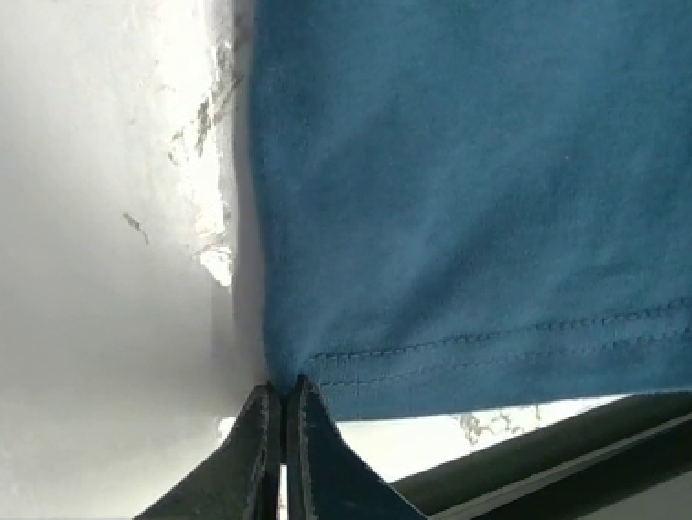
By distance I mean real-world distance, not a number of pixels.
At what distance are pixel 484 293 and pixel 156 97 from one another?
0.274ft

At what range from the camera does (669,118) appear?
167 mm

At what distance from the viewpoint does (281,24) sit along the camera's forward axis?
4.77 inches

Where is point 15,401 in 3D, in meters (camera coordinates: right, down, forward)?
(-0.059, 0.025, 0.123)

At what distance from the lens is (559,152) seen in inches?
6.21

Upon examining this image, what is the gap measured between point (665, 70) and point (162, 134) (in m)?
0.110

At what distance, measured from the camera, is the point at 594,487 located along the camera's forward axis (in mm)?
225

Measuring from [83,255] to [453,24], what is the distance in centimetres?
7.9

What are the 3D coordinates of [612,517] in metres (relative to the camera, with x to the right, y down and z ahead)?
(0.085, 0.082, 0.229)

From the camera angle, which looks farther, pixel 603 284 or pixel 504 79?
pixel 603 284

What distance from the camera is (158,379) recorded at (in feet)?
0.444

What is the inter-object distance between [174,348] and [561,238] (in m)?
0.089

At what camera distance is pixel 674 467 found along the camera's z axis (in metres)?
0.239

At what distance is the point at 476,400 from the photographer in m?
0.171

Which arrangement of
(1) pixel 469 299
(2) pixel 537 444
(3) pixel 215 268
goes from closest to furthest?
1. (3) pixel 215 268
2. (1) pixel 469 299
3. (2) pixel 537 444

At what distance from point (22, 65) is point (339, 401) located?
90 mm

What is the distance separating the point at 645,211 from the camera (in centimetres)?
17.2

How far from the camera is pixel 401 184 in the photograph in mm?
144

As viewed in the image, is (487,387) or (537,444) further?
(537,444)

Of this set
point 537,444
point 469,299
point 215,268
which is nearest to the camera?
point 215,268

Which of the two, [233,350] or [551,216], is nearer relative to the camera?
[233,350]

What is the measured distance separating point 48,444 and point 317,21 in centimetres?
9.1

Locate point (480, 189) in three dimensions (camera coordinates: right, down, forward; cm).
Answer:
(2.8, -1.4, 15.3)
